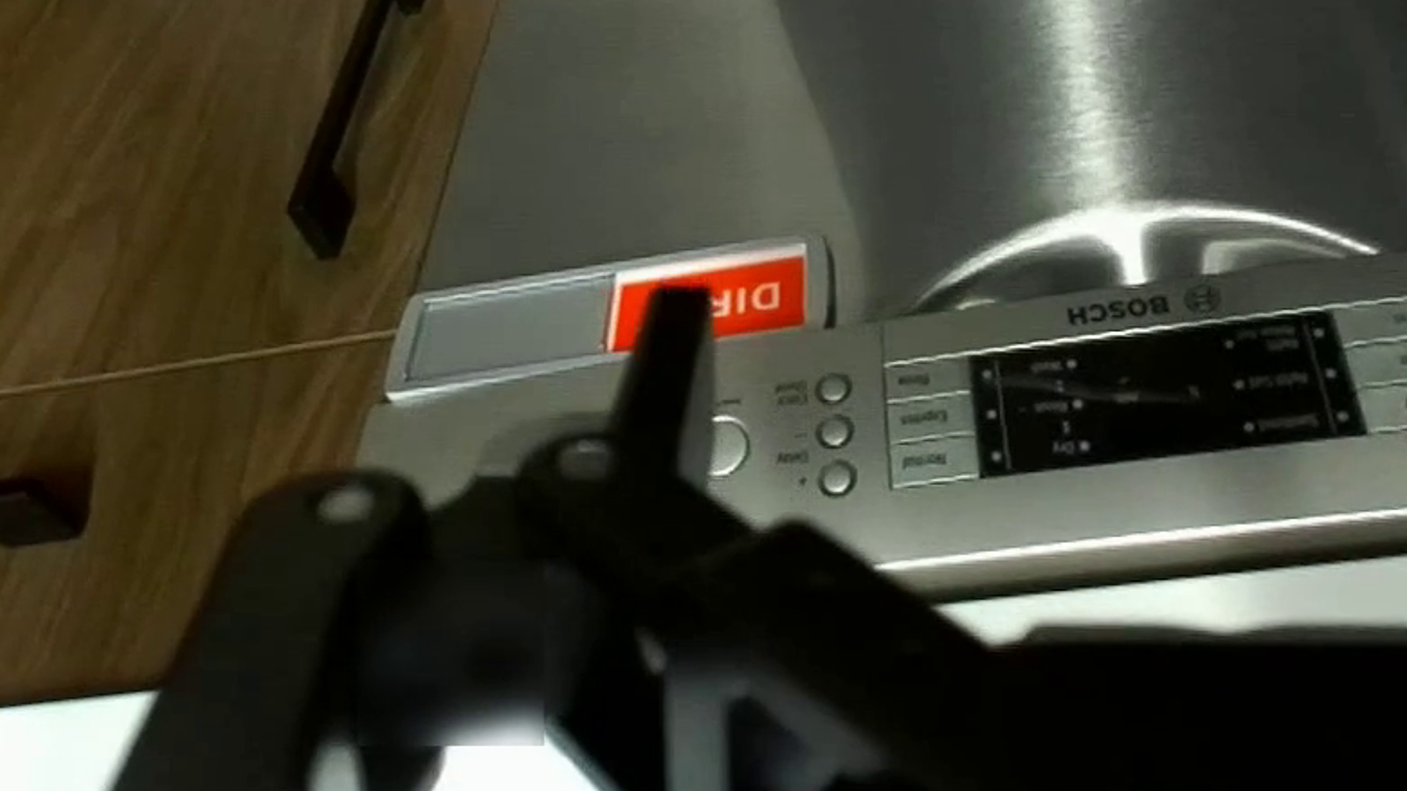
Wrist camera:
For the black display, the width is 4 cm.
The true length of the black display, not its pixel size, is 12 cm.
